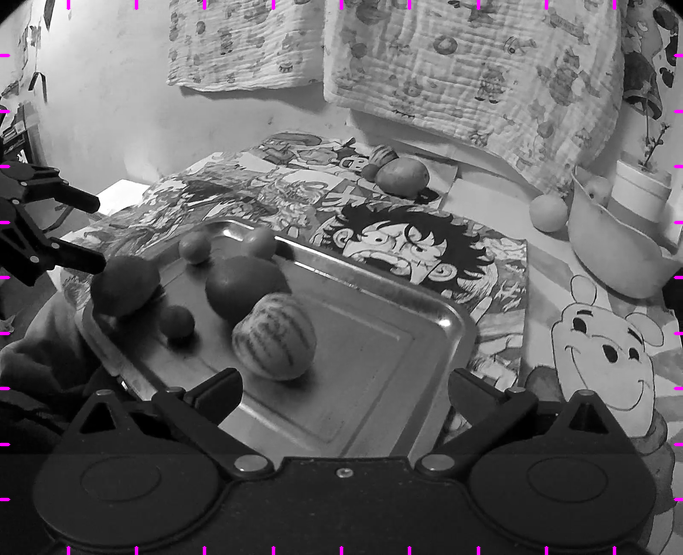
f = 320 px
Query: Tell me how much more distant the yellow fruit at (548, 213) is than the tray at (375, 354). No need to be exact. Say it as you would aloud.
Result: fourteen centimetres
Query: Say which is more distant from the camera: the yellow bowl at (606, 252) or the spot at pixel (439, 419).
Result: the yellow bowl at (606, 252)
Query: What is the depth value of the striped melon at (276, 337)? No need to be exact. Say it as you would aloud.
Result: eighteen centimetres
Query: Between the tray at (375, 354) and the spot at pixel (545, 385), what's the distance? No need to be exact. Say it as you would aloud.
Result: fourteen centimetres
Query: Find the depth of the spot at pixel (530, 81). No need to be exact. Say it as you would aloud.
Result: thirty-two centimetres
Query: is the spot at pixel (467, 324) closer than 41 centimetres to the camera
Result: yep
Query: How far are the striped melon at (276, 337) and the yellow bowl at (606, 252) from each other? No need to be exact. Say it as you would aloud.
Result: thirty-seven centimetres
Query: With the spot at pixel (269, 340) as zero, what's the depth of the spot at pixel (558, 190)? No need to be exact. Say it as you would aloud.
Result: twenty-one centimetres
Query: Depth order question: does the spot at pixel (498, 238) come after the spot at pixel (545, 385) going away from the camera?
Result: yep
